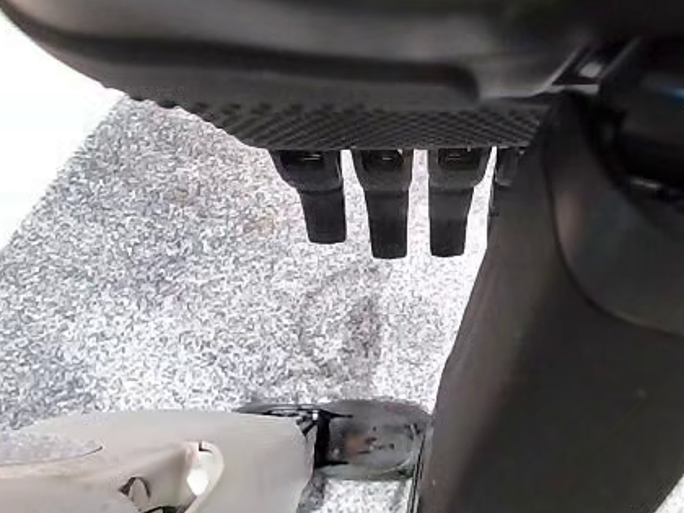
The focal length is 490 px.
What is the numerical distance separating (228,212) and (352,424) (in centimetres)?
24.5

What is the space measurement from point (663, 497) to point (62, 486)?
0.393ft

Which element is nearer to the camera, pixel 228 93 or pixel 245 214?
pixel 228 93

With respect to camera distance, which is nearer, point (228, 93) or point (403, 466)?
point (228, 93)

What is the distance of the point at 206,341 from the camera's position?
47.9cm

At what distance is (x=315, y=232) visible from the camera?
0.568 ft

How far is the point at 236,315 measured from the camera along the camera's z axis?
488mm

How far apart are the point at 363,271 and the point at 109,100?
0.32m

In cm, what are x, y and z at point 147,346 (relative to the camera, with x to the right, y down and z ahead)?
(-17.3, 8.3, 47.8)

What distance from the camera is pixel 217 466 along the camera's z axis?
162 mm

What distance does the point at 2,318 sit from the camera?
49.0cm

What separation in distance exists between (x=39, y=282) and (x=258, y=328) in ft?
0.65

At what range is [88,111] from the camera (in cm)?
57.0

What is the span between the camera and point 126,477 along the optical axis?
0.13 m

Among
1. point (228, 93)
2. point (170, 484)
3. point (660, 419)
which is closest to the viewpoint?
point (660, 419)

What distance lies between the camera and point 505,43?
52 mm

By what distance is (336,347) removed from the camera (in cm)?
47.2

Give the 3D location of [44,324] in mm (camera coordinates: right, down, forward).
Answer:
(-261, 63, 487)

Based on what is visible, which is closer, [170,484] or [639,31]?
[639,31]

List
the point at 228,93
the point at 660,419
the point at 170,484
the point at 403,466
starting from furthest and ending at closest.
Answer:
the point at 403,466
the point at 170,484
the point at 228,93
the point at 660,419

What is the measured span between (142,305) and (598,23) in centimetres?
49.5

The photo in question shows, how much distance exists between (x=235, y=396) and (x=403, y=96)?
1.428 feet

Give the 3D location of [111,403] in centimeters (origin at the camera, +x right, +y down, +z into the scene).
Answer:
(-19.6, 12.8, 45.9)
